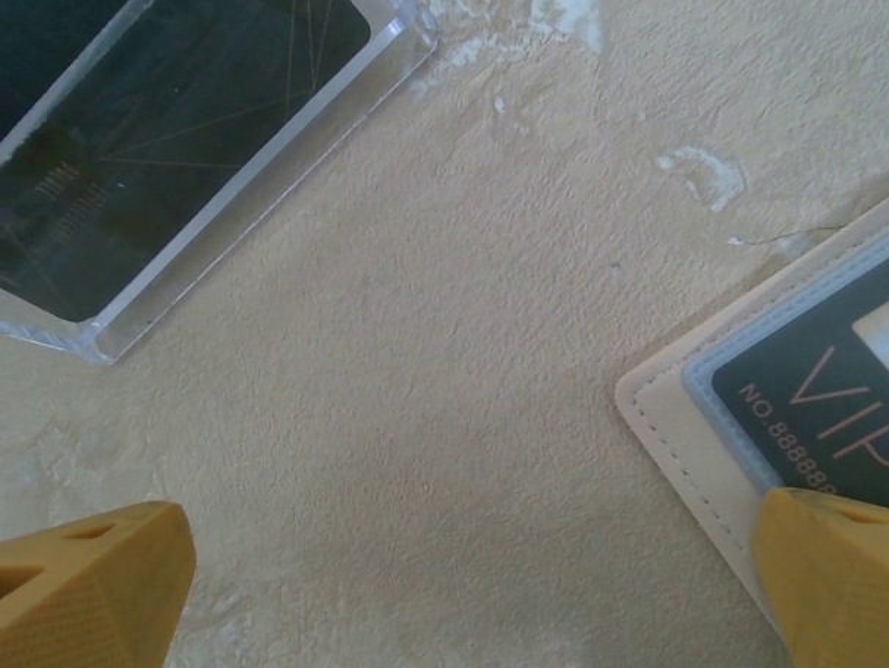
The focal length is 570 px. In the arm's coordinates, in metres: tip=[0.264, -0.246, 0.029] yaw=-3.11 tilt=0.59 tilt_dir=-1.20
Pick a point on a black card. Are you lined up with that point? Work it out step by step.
Black card: at (832, 395)
Spot straight below the gripper: (485, 500)
Offset right in the picture ≈ 0.058 m
Offset up in the picture ≈ 0.020 m
Picture right, in the arm's axes = (cos(yaw), sin(yaw)) = (cos(-3.11), sin(-3.11)) = (-1.000, -0.032)
Picture up, in the arm's axes = (-sin(yaw), cos(yaw)) = (0.032, -1.000)
Move = offset right · picture right + offset up · picture up = 0.058 · (-1.000, -0.032) + 0.020 · (0.032, -1.000) = (-0.057, -0.022) m
Target = tip + move = (0.264, -0.246) + (-0.057, -0.022) = (0.207, -0.268) m
Distance to move = √((-0.057)² + (-0.022)²) = 0.061 m
Lined up (within 0.02 m)? 0.061 ≥ 0.02, so no
